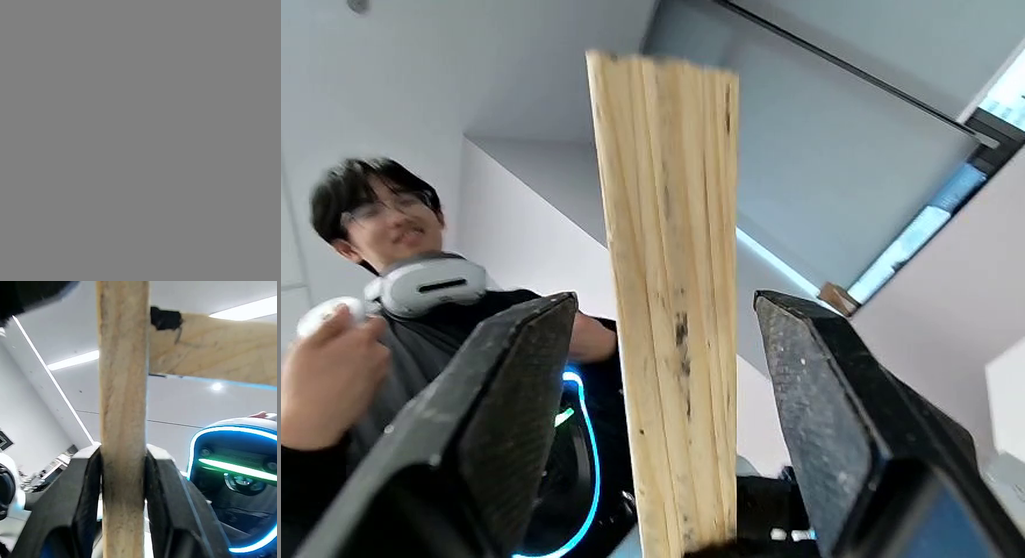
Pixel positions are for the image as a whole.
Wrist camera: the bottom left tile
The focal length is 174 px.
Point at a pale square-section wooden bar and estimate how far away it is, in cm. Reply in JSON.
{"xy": [122, 368], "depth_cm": 7.6}
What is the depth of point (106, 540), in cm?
9.3
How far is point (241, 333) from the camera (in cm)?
7.9
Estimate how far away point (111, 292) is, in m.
0.071
